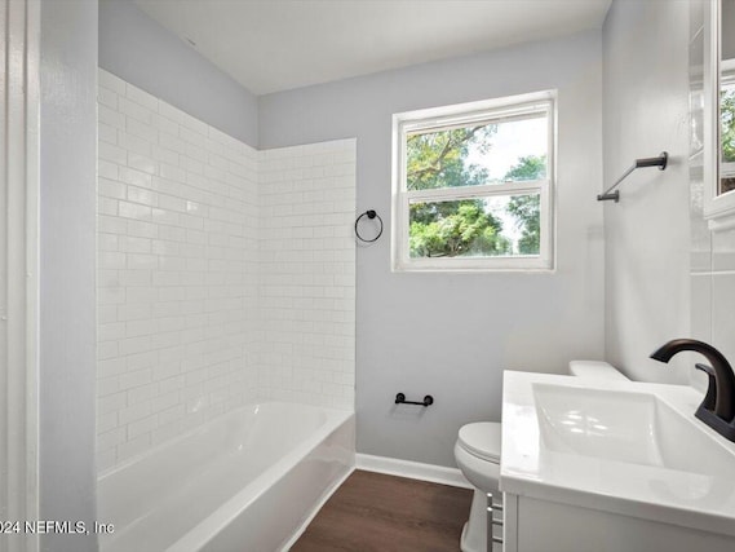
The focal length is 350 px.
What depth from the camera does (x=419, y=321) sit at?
2158mm

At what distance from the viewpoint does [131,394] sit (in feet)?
5.85

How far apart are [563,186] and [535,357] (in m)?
0.96

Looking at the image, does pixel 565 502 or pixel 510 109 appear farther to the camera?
pixel 510 109

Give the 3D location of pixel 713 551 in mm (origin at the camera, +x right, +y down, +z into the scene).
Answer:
(459, 364, 442)

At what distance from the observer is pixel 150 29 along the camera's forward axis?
6.22 feet

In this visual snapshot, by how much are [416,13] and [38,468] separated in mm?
2248

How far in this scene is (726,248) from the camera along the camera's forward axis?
2.64ft

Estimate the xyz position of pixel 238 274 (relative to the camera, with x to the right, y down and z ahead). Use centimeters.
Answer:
(-86, -1, 242)

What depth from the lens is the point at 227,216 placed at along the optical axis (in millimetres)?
2337

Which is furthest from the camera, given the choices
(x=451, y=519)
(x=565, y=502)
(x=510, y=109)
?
(x=510, y=109)

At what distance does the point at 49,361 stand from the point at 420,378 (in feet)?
5.63

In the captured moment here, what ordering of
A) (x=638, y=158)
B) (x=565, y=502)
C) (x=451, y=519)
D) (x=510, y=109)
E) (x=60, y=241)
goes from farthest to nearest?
(x=510, y=109) → (x=451, y=519) → (x=638, y=158) → (x=60, y=241) → (x=565, y=502)

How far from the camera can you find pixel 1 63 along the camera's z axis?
0.82 metres

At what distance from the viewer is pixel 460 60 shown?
6.87 ft

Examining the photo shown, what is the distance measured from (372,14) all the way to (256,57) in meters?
0.81

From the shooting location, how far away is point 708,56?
85 cm

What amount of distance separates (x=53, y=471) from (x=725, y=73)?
6.18 feet

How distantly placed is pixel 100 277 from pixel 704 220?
2.21 metres

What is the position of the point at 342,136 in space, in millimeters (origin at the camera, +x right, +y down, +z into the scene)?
(-158, -936, 2371)

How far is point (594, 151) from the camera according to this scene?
184 cm

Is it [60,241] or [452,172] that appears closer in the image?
[60,241]

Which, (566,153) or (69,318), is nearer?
(69,318)
